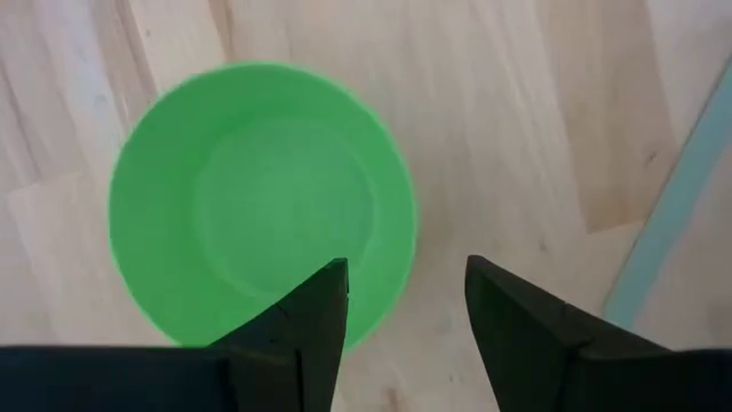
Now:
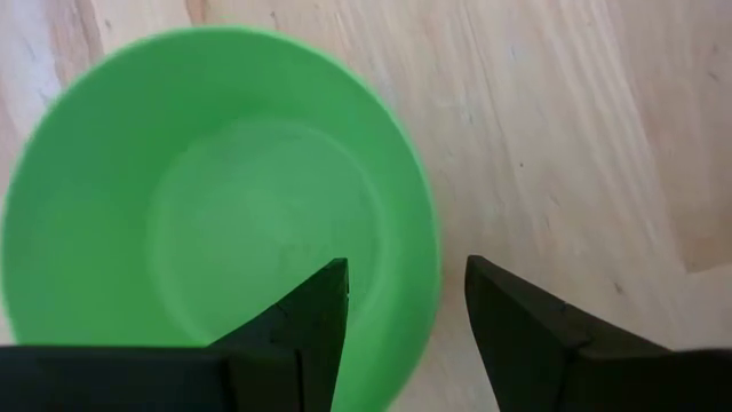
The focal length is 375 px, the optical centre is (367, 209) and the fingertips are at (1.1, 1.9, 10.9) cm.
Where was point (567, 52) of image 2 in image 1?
[514, 72]
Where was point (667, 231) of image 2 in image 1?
[577, 205]
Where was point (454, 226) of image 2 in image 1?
[426, 198]
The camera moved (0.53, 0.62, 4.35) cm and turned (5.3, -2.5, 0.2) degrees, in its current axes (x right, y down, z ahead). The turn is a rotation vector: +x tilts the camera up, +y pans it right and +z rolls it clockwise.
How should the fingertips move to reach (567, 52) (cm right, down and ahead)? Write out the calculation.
Same point in image 1: (514, 72)
Lens distortion: small
Without the rotation = (514, 72) rotated by (-5.3, 2.5, -0.2) degrees = (528, 108)
Shift in y = 108 - 52 = 56 px
Pixels from centre = 108 - 209 = -101 px
Depth = (focal length * move down - pixels from centre * move ahead) / shift = (375 * 0.62 - (-101) * 4.35) / 56 = (232.5 - (-439.35)) / 56 = 671.85 / 56 = 12.0 cm
Right of the camera = (x - centre x) * depth / focal length = (567 - 367) * 12.0 / 375 = 6.4 cm
Down from the camera = (y - centre y) * depth / focal length = (52 - 209) * 12.0 / 375 = -5.0 cm
Offset = (right, down, depth) - fingertips = (6.4, -5.0, 12.0) - (1.1, 1.9, 10.9) = (5.3, -6.9, 1.1) cm
Between the fingers? no
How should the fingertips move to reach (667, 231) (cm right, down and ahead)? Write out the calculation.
Same point in image 1: (577, 205)
Lens distortion: small
Without the rotation = (577, 205) rotated by (-5.3, 2.5, -0.2) degrees = (600, 239)
Shift in x = 600 - 667 = -67 px
Pixels from centre = 600 - 367 = 233 px
Depth = (focal length * move right - pixels from centre * move ahead) / shift = (375 * 0.53 - 233 * 4.35) / (-67) = (198.75 - 1013.55) / (-67) = -814.8 / (-67) = 12.2 cm
Right of the camera = (x - centre x) * depth / focal length = (667 - 367) * 12.2 / 375 = 9.8 cm
Down from the camera = (y - centre y) * depth / focal length = (231 - 209) * 12.2 / 375 = 0.7 cm
Offset = (right, down, depth) - fingertips = (9.8, 0.7, 12.2) - (1.1, 1.9, 10.9) = (8.7, -1.2, 1.3) cm
Between the fingers? no
